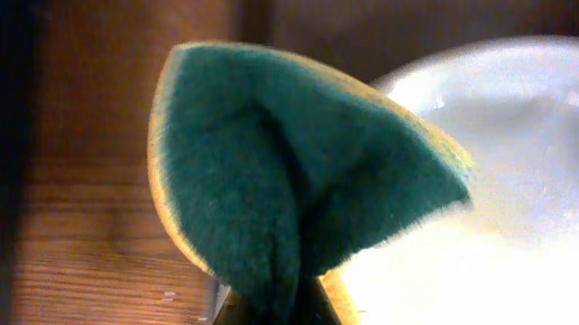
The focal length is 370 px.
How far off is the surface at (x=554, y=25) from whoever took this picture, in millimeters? Its depth is about 130mm.
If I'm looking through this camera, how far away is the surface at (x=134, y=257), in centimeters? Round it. Estimated at 13cm.
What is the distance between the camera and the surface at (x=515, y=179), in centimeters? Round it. Approximately 13cm.
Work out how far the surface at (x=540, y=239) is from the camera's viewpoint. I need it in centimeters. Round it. 13cm.
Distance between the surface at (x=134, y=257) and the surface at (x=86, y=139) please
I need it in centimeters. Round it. About 5cm apart.
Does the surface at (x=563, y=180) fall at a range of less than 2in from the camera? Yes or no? No
